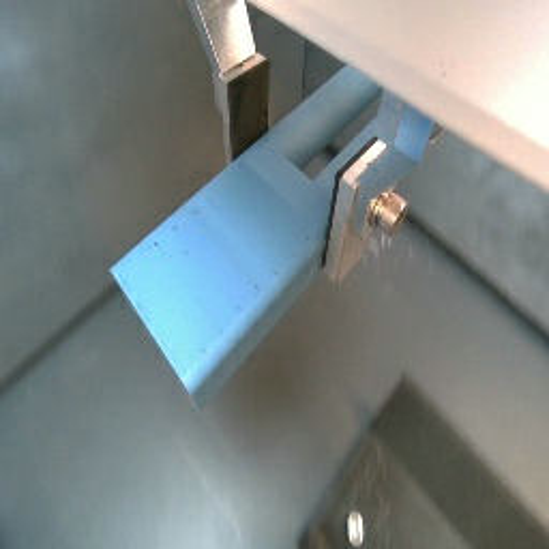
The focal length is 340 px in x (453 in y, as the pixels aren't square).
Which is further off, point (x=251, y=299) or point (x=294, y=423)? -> point (x=294, y=423)
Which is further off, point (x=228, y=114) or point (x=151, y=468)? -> point (x=151, y=468)
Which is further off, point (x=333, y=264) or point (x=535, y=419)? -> point (x=535, y=419)
